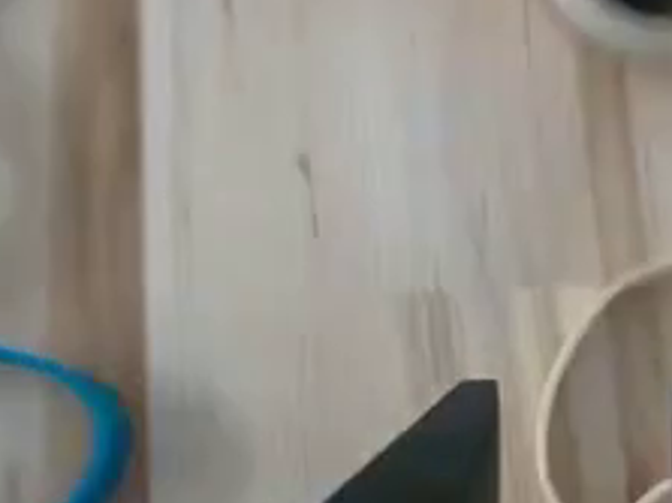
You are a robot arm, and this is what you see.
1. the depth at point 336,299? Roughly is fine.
Maybe 19 centimeters.
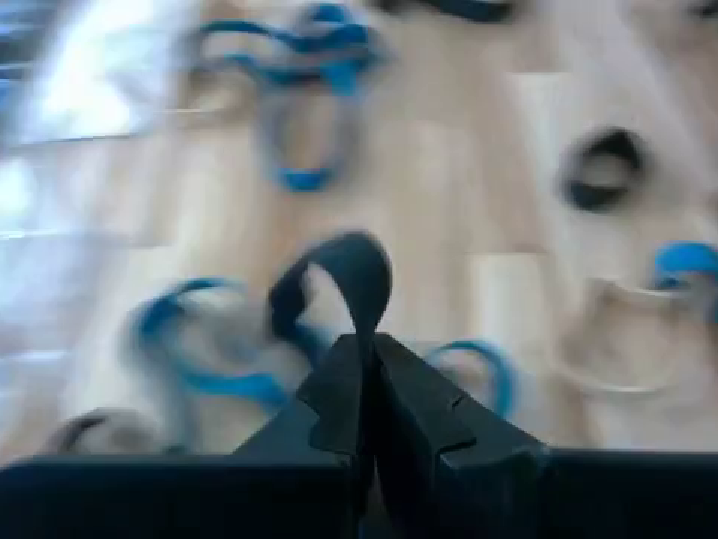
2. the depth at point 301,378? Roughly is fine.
Maybe 23 centimeters.
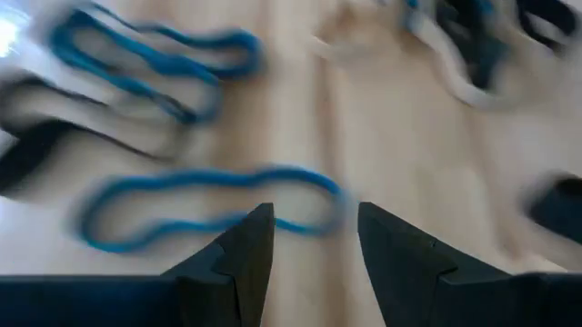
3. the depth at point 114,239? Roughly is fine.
Maybe 17 centimeters.
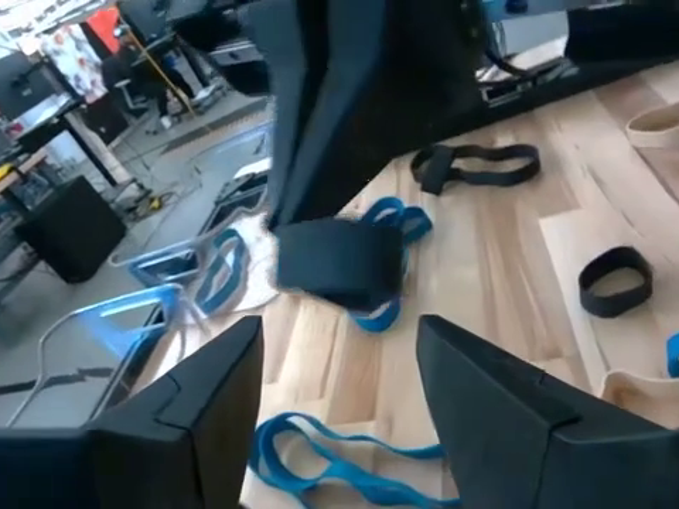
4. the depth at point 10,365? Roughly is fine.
Maybe 269 centimeters.
